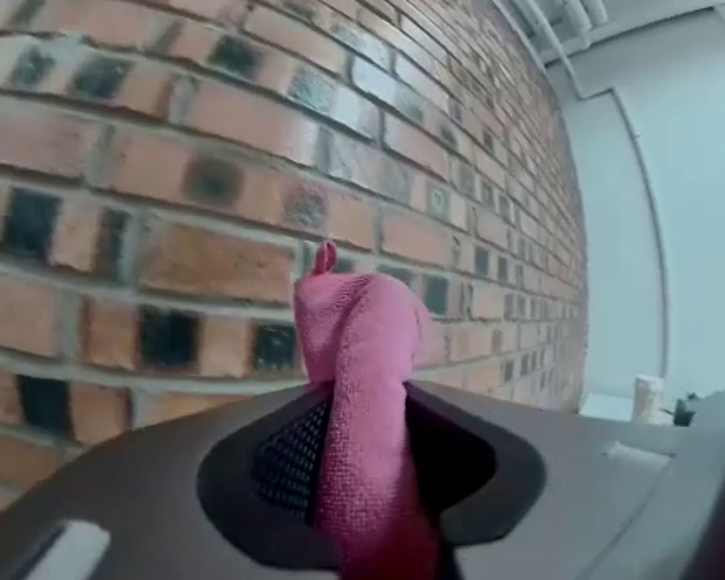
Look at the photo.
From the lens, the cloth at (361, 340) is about 10 cm away.
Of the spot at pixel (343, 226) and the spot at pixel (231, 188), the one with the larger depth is the spot at pixel (343, 226).
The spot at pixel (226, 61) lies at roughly 15 cm from the camera.
